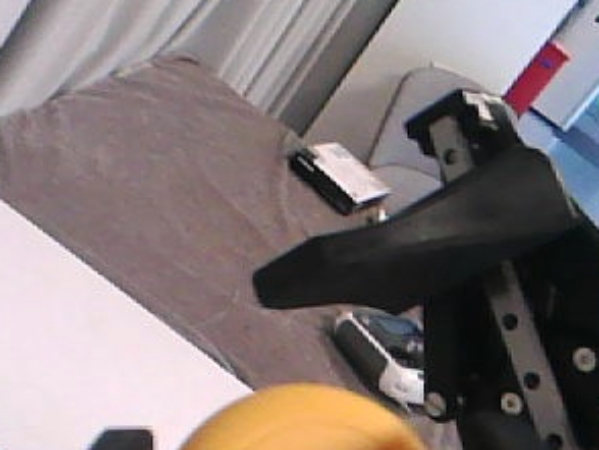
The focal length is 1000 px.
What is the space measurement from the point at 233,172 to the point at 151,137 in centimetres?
13.3

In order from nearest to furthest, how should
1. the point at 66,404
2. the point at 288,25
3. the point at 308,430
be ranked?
the point at 308,430, the point at 66,404, the point at 288,25

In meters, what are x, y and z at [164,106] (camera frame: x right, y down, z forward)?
(-0.200, -0.175, 1.491)

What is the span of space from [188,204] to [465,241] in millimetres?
1099

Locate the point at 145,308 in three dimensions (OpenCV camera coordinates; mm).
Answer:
(-164, 89, 1074)

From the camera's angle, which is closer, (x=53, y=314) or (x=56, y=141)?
(x=53, y=314)

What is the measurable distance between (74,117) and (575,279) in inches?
44.99

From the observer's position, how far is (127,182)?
126.5cm

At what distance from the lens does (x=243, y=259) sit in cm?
127.9

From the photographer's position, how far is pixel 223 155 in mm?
1477

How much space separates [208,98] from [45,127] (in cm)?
39.2

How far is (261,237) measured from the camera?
1.35 meters

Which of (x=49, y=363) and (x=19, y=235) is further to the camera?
(x=19, y=235)

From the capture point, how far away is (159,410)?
3.153 feet

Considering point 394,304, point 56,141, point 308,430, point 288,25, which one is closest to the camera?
point 308,430

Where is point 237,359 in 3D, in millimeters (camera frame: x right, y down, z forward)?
(-68, 149, 1104)

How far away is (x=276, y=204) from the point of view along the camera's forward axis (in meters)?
1.45

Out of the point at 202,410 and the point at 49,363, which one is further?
the point at 202,410

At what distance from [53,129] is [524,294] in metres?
1.09

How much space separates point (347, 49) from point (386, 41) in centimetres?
9.2

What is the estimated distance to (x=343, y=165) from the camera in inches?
62.10

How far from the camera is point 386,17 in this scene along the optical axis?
2285 mm

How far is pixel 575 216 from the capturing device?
0.23 metres
